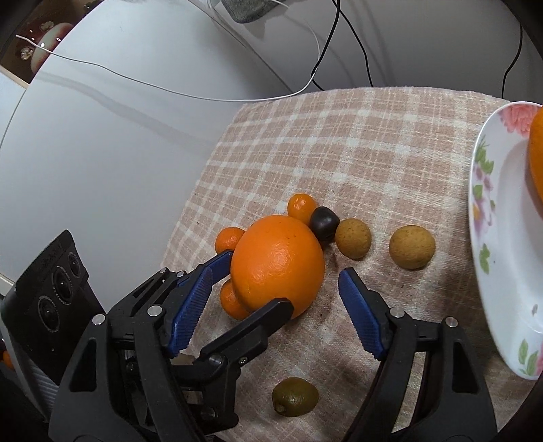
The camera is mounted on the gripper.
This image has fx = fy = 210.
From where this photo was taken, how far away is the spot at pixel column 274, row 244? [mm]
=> 120 millimetres
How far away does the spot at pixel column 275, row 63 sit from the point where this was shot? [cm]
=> 36.7 centimetres
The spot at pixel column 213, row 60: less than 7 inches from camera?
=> no
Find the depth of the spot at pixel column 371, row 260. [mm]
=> 130 millimetres
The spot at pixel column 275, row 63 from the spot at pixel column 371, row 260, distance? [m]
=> 0.435 metres
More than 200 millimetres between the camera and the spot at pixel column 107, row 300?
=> yes
